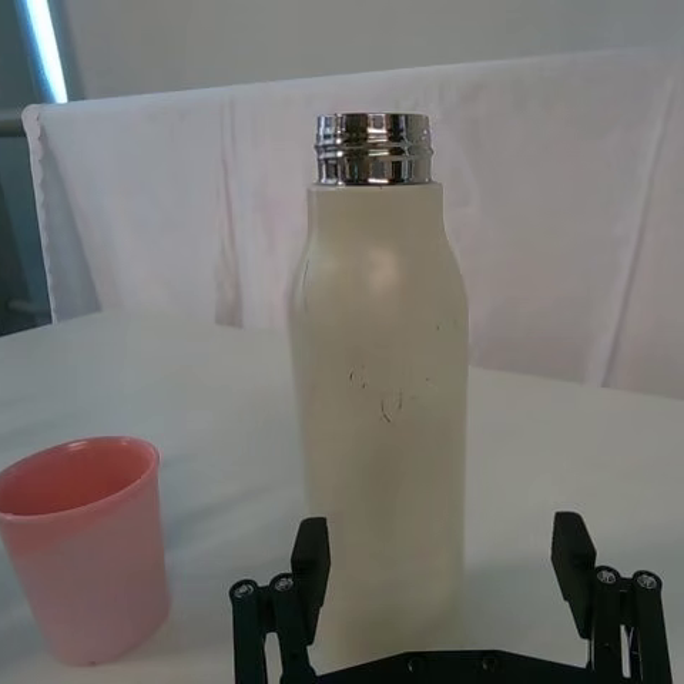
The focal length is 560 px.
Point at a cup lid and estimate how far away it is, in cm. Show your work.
Pixel: (372, 150)
Edge pixels: (317, 148), (431, 148)
Apparent size = 431 - 317 = 114 px
Physical size ≈ 3.4 cm
Distance from the camera = focal length * physical size / apparent size = 560 * 3.4 / 114 = 16.7 cm
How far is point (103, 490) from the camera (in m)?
0.275
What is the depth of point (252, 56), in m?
0.947
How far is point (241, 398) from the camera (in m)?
0.535
